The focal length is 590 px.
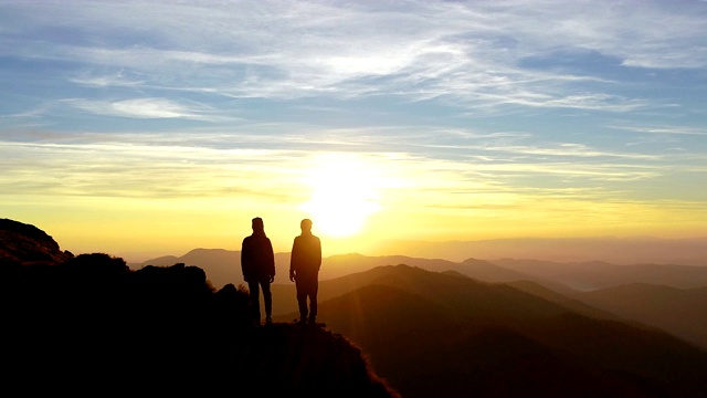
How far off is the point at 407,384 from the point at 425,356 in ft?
20.6

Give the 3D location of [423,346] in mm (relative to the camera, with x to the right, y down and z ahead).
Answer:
(9168, 19275, 76938)

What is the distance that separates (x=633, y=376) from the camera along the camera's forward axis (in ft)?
249

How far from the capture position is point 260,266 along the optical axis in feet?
60.0

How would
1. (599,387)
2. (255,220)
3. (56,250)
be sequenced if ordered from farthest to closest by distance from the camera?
1. (599,387)
2. (56,250)
3. (255,220)

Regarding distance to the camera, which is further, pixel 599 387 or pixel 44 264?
pixel 599 387

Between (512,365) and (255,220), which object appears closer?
(255,220)

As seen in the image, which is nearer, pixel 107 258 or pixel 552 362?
pixel 107 258

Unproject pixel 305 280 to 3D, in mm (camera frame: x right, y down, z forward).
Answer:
(-1525, 2578, 18688)

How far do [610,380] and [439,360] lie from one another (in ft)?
66.5

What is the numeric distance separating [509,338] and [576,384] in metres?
12.2

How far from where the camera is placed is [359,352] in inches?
732

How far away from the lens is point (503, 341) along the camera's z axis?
249 feet

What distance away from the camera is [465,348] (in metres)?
73.9

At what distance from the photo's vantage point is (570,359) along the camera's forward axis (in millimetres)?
77188

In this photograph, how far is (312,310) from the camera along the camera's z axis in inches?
754

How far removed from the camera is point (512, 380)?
65562 mm

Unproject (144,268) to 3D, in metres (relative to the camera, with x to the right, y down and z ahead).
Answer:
(-6.45, 2.13, 18.12)

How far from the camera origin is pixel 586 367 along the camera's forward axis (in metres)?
73.4

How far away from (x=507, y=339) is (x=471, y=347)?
18.9 ft

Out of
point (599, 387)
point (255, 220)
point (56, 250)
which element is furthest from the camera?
point (599, 387)

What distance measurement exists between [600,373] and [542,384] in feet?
36.2

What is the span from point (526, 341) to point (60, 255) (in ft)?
215
